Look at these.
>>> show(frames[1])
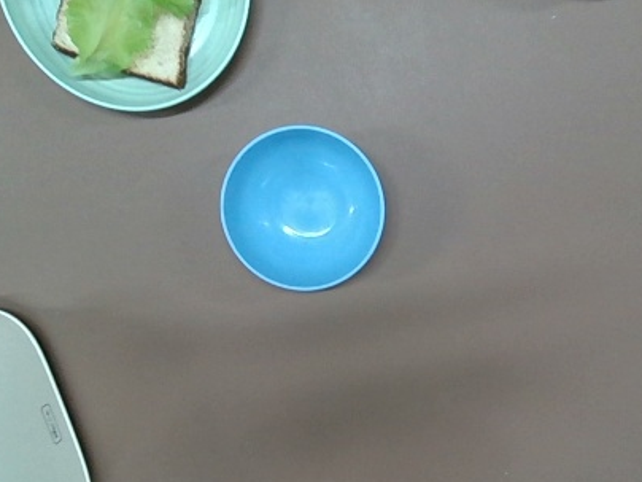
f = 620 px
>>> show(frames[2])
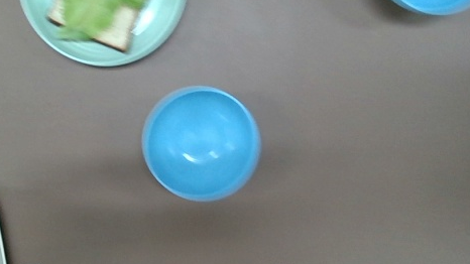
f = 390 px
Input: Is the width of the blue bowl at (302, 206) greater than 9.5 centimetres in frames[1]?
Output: Yes
